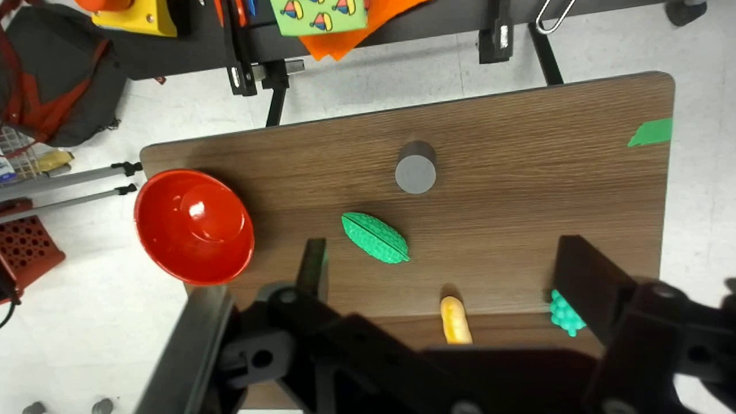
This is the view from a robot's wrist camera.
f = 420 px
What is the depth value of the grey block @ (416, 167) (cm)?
Depth: 45.0 cm.
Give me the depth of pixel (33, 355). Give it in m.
1.855 m or so.
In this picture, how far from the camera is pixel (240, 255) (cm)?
It's roughly 57.6 cm from the lens.
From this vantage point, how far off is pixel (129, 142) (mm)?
The depth is 1392 mm.
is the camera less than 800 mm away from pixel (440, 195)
yes
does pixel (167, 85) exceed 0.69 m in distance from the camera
yes
